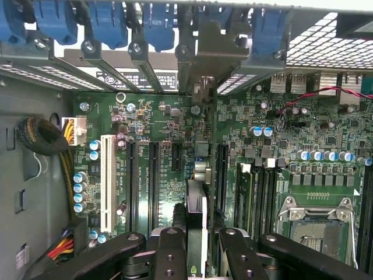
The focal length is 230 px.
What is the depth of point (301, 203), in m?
0.218
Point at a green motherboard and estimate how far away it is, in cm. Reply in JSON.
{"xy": [162, 125], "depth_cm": 20.9}
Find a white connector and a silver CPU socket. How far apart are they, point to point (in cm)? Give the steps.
White connector: pixel (106, 181), depth ~ 20.1 cm
Silver CPU socket: pixel (317, 227), depth ~ 21.9 cm
Offset in the image plane ~ 20.2 cm
Depth offset = 21.9 - 20.1 = 1.8 cm
Distance = sqrt(offset in the image plane**2 + depth offset**2) = sqrt(20.2**2 + 1.8**2) = 20.3 cm
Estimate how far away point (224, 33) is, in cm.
9.5
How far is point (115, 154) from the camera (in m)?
0.207
